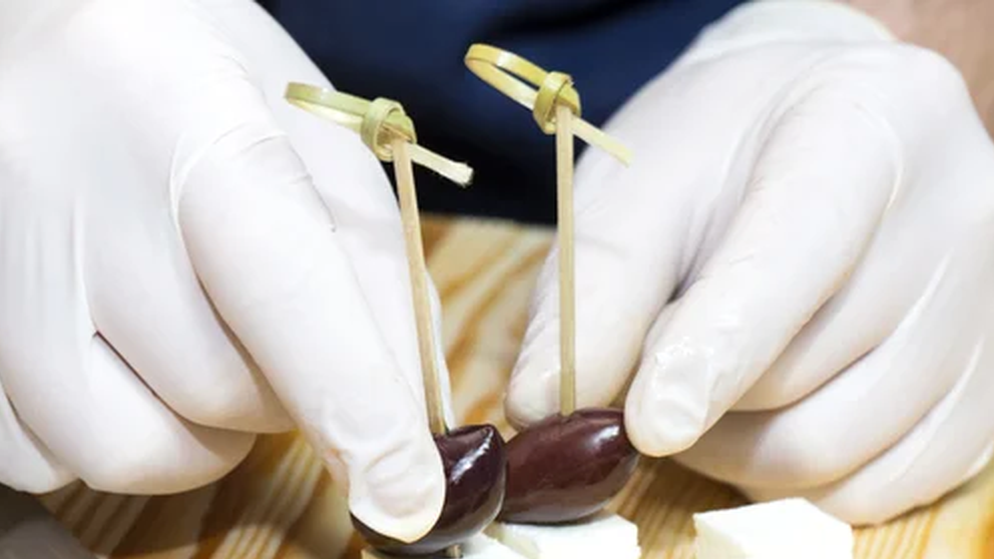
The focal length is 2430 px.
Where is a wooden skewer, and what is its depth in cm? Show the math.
Pixel: (564, 257)
Endpoints: (564, 109), (568, 413)
Span in pixels = √((568 − 564)² + (413 − 109)²) = 304 px
Physical span ≈ 5.4 cm
Distance from the camera = focal length × physical span / span in pixels = 2430 × 5.4 / 304 = 43.2 cm
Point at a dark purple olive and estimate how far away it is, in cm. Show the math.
Pixel: (461, 491)
Endpoints: (407, 555), (502, 439)
Span in pixels = √((502 − 407)² + (555 − 439)²) = 150 px
Physical span ≈ 2.6 cm
Distance from the camera = focal length × physical span / span in pixels = 2430 × 2.6 / 150 = 42.1 cm
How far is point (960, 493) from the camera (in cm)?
49.9
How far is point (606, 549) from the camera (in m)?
0.443
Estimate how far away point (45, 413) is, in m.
0.447
